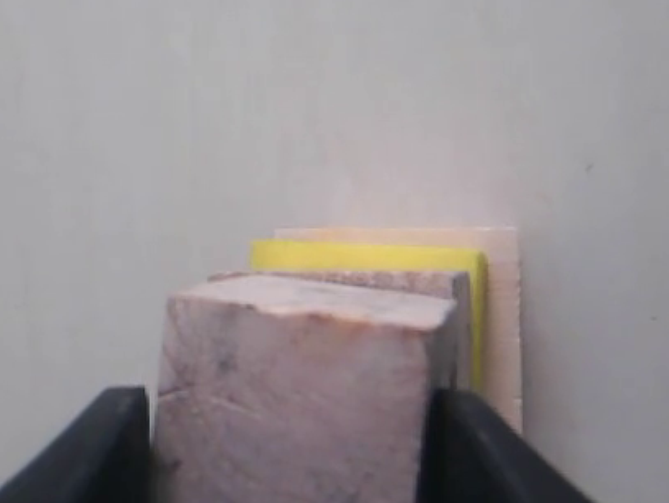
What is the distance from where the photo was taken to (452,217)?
338 millimetres

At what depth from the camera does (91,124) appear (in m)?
0.368

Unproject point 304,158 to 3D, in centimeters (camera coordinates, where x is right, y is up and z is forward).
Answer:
(-1.3, 4.0, 35.0)

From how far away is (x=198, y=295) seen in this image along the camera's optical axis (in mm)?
113

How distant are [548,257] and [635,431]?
74mm

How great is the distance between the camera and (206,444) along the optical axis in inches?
4.47

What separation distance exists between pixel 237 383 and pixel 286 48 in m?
0.264

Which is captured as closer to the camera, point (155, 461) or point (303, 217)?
point (155, 461)

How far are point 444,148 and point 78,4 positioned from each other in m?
0.183

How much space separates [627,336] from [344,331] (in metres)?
0.246

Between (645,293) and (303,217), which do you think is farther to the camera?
(303,217)

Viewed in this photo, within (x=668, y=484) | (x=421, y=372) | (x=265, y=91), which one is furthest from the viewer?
(x=265, y=91)

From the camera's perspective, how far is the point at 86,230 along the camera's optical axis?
36.6 centimetres

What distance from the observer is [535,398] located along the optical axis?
0.330 meters

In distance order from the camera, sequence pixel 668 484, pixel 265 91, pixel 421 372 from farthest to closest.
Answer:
pixel 265 91 → pixel 668 484 → pixel 421 372

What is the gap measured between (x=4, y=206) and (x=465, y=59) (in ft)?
0.725

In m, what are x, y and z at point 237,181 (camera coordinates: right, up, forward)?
(-0.043, 0.031, 0.355)

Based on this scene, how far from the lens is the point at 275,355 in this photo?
0.110 meters

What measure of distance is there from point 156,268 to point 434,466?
263mm

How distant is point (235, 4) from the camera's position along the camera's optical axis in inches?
14.10

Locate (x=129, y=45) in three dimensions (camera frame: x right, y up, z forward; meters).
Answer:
(-0.094, 0.095, 0.366)

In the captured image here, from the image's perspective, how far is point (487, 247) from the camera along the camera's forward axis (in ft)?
0.844

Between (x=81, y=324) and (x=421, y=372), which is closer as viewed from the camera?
(x=421, y=372)
